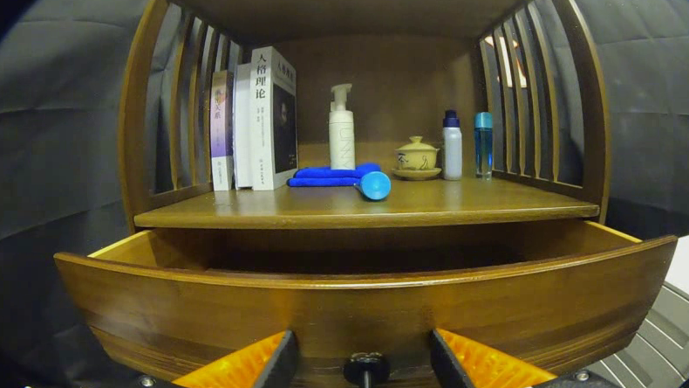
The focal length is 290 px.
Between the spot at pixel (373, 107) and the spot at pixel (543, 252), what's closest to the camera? the spot at pixel (543, 252)
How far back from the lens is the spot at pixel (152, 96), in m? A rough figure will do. about 0.76 metres
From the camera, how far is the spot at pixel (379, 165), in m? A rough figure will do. about 0.57 metres
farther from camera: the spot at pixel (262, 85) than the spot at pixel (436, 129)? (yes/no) no
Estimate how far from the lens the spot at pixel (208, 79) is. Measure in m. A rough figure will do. about 0.41 metres
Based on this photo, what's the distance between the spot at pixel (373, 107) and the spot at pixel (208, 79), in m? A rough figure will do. about 0.33 metres
